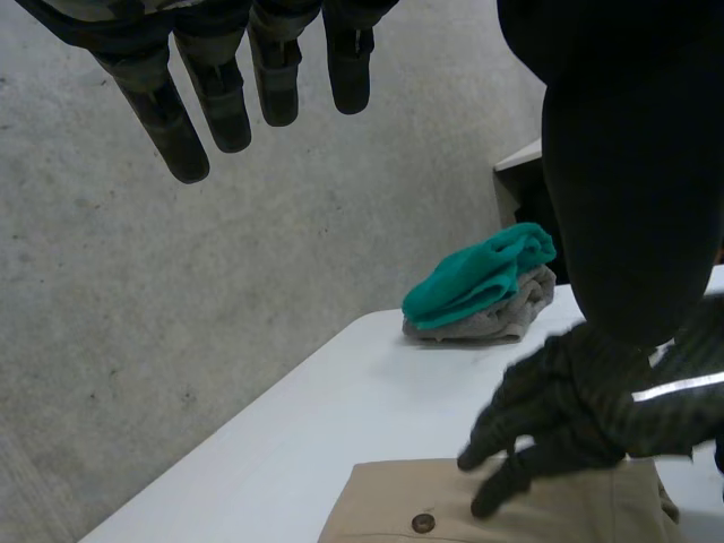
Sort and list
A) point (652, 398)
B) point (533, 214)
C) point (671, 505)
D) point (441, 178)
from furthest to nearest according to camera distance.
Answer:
1. point (533, 214)
2. point (441, 178)
3. point (671, 505)
4. point (652, 398)

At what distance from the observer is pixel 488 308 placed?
1.964 feet

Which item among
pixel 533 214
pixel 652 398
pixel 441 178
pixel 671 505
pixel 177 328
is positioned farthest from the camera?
pixel 533 214

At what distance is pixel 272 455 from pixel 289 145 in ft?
2.055

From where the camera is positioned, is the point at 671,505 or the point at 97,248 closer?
the point at 671,505

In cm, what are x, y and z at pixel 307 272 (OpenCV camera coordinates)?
(-11.6, -0.7, 92.3)

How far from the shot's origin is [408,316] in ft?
2.283

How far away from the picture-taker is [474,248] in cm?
59.0

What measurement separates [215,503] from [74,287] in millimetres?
345

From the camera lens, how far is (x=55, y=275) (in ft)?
1.920

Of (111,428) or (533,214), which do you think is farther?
(533,214)

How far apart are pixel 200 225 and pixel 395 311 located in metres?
0.426

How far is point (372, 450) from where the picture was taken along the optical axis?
0.496 m

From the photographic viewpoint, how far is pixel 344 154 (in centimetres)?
106.5

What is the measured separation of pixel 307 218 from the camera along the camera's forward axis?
945 mm

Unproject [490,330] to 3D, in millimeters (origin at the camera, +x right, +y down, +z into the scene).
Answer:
(174, 76, 606)

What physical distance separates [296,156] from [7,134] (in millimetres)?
501

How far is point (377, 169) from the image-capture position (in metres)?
1.153

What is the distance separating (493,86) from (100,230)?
1.689 metres

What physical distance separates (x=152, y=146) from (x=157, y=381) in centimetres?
37.3

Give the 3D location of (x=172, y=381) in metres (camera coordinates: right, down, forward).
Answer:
(-0.294, 0.164, 0.681)

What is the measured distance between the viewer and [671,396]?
212 mm

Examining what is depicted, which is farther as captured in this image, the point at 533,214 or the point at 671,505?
the point at 533,214
